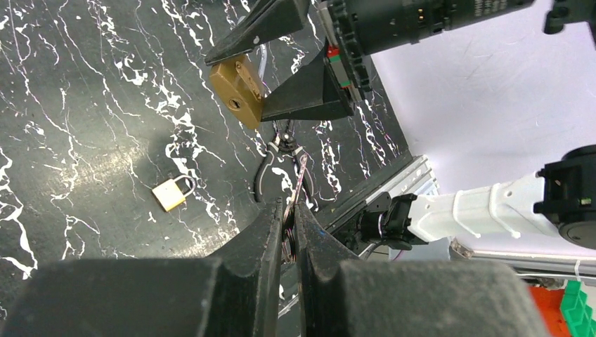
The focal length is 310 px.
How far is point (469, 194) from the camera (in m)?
0.413
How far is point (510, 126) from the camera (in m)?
0.606
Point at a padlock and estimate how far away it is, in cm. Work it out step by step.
Location: (237, 90)
Endpoints: (225, 60), (258, 126)
Span in pixels = √((258 − 225)² + (126 − 60)²) = 74 px
True span ≈ 5.4 cm
Distance from the camera = focal length × true span / span in pixels = 310 × 5.4 / 74 = 22.6 cm
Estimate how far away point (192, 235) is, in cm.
43.7
